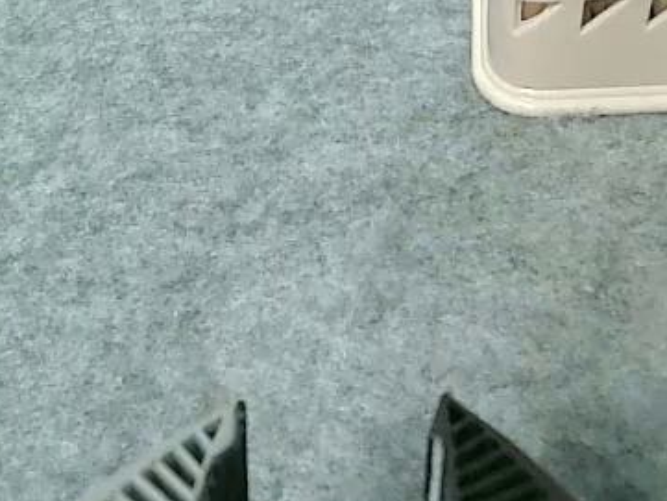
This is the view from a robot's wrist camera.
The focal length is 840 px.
(1) does the camera sit more than 10cm from the surface at 137,85
Solution: Yep
(2) Say the depth of the surface at 194,272. In centimetres, please.
Solution: 20.2
(3) Tell me how far into the scene the surface at 337,91 sits, measured from the camera. In centimetres, please.
Solution: 22.3
(4) Q: distance between the surface at 194,272 and the surface at 337,91? In centimetres, please.
Solution: 6.2
(5) Distance of the surface at 488,352 relative to the surface at 113,30? In centimetres, please.
Solution: 14.1
(6) What distance is the surface at 113,30 from the camera at? In centimetres, please.
Solution: 24.2
(7) Tell me the distance between the surface at 137,85 and the surface at 230,372. In centimetres, please.
Solution: 9.0
(8) How far does the camera sit from the surface at 627,346? In centimetres, please.
Solution: 18.4
